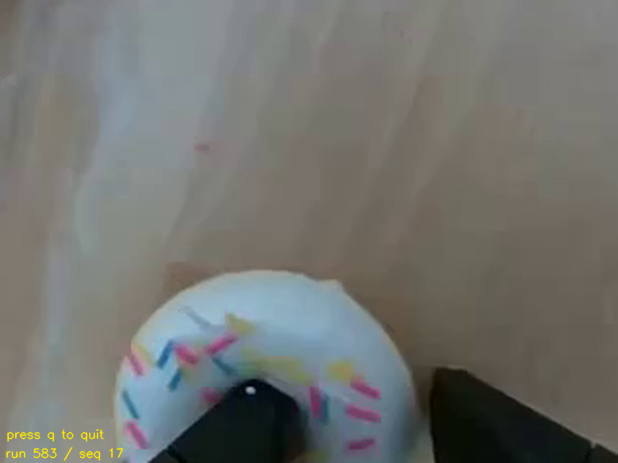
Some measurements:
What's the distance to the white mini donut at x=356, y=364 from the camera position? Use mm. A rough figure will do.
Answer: approximately 98 millimetres
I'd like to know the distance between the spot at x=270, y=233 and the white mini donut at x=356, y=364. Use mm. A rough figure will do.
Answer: approximately 32 millimetres
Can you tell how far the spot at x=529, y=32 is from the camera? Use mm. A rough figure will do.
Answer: approximately 110 millimetres
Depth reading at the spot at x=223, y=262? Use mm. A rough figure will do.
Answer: approximately 119 millimetres
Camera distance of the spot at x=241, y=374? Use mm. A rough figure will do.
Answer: approximately 98 millimetres
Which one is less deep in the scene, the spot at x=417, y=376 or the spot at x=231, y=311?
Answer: the spot at x=231, y=311
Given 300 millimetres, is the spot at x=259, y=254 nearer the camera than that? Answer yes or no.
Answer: yes
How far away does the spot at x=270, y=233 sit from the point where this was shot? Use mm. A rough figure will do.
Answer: approximately 118 millimetres
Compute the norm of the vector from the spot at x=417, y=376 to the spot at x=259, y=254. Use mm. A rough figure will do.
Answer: approximately 38 millimetres
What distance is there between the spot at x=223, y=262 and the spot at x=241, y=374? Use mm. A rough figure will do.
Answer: approximately 27 millimetres
